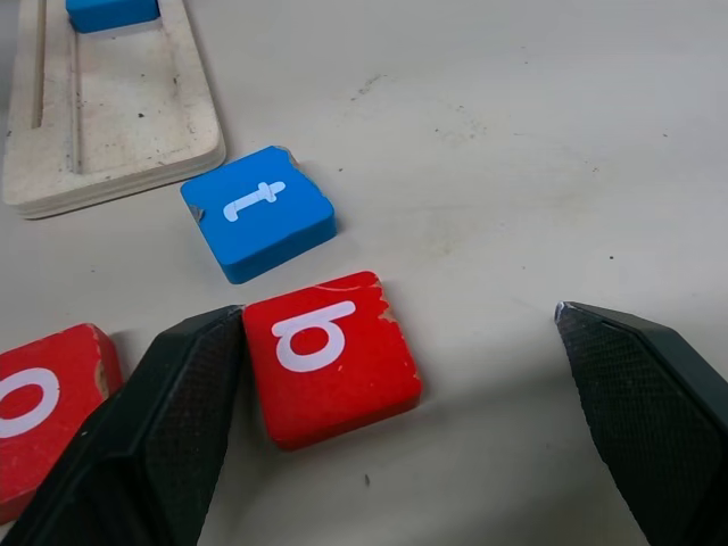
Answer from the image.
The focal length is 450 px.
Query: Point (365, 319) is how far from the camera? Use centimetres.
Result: 9
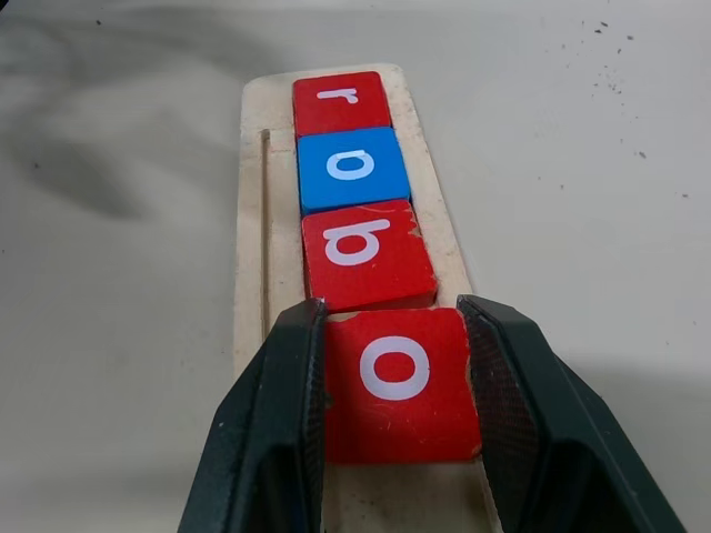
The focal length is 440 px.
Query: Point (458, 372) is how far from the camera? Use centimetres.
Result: 9
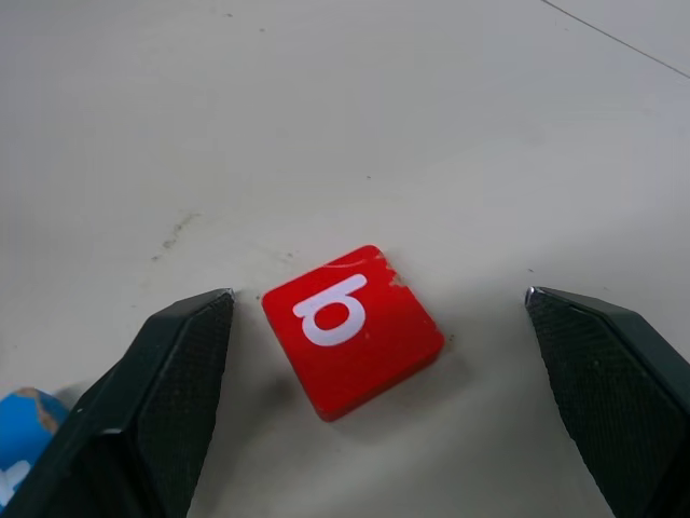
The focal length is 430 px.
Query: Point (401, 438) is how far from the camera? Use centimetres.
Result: 9
